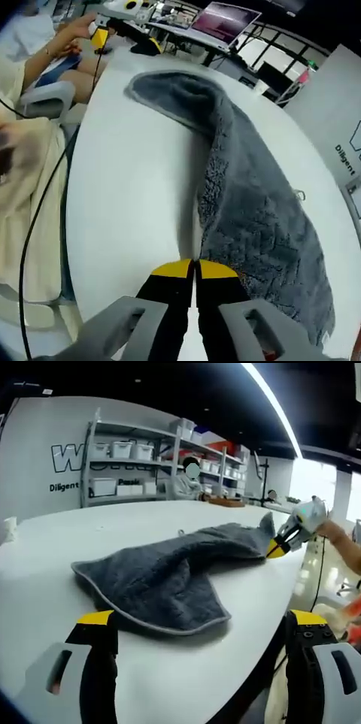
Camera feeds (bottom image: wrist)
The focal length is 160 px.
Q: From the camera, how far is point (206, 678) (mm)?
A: About 115 mm.
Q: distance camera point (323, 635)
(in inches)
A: 2.1 in.
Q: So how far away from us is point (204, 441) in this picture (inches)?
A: Close to 144.8 in.
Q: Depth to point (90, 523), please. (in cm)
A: Point (90, 523) sits about 61.3 cm away.
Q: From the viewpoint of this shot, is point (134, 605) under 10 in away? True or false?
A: true
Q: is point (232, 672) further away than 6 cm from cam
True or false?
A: true
